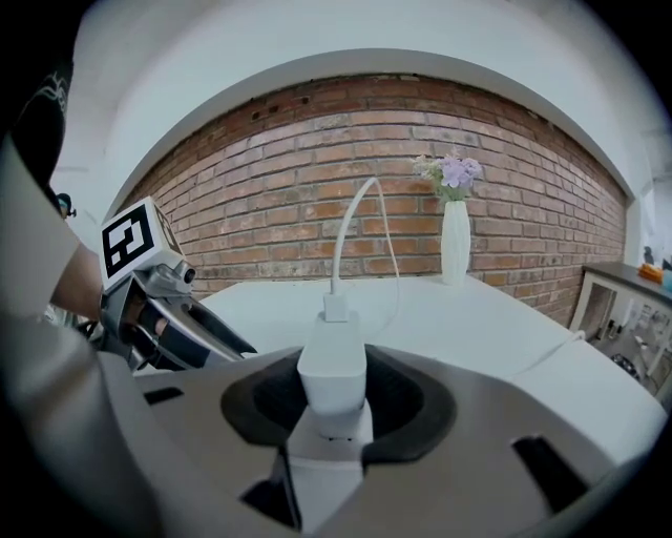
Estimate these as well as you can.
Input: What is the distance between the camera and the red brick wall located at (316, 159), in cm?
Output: 43.9 cm
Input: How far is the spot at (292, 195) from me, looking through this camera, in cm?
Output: 47.5 cm
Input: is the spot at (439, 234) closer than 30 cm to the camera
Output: no
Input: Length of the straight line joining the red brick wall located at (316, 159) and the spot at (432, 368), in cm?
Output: 55.4 cm
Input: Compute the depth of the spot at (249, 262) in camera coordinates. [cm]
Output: 54.9 cm
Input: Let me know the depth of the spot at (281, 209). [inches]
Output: 19.2 in
